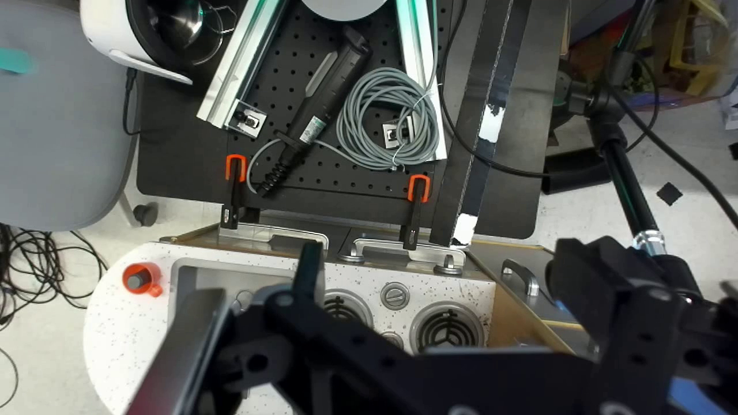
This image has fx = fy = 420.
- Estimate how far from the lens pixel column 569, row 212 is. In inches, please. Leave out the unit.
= 51.5
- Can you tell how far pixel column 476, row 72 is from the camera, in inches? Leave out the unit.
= 23.1
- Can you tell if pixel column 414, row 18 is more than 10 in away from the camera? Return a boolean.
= true
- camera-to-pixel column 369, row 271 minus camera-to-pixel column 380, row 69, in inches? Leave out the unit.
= 8.9
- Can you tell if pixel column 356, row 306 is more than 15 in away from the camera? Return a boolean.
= true
